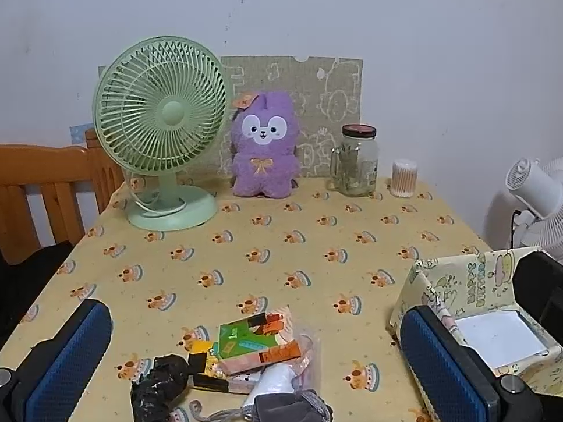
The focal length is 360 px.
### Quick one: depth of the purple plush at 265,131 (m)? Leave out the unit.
0.713

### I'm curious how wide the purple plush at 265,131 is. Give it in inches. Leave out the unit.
4.9

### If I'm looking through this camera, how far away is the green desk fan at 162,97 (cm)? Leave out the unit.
49.3

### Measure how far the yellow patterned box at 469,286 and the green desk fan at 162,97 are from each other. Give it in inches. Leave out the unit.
18.6

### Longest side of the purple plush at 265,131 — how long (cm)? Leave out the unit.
22.2

